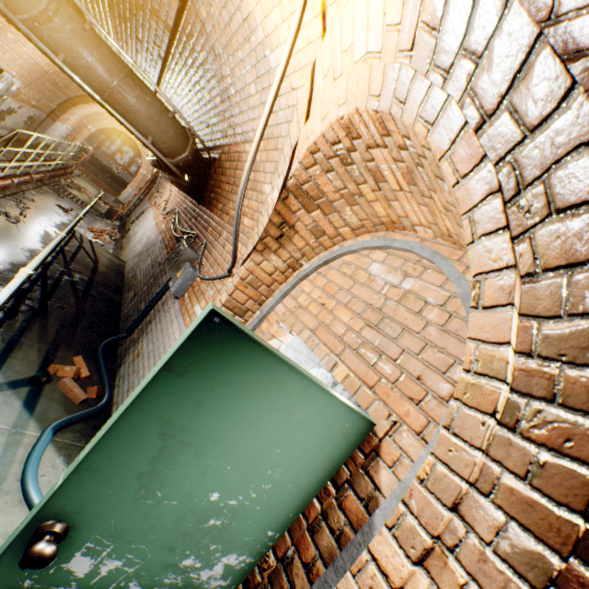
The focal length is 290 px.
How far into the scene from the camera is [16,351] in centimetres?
309

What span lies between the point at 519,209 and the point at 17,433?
3602 mm

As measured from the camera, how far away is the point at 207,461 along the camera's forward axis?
119 cm

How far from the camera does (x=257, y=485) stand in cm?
131

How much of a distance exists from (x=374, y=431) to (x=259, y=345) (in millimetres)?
763

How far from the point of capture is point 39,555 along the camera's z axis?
96 cm

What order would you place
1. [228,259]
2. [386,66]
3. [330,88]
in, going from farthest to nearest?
[228,259], [330,88], [386,66]

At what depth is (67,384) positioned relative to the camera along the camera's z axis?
3.09 meters

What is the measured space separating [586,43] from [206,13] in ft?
10.6

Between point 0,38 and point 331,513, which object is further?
point 0,38

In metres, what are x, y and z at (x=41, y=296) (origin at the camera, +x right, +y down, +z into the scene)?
(-3.58, 0.03, 4.17)

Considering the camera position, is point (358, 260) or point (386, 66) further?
point (358, 260)

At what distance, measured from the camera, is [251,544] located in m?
1.39

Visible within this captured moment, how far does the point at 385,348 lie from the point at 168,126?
3461mm

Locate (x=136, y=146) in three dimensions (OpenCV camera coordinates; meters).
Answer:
(-16.63, -15.56, 31.03)

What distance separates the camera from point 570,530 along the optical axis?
27.1 inches

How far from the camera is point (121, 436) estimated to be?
1049mm

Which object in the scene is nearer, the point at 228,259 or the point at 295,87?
the point at 295,87

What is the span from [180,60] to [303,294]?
4082 millimetres

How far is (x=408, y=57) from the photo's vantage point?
1141mm

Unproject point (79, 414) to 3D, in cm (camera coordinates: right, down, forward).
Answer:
(-211, 118, 289)

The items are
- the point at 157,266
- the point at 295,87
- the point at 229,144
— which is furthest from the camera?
the point at 157,266

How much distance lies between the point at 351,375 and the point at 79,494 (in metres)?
1.29
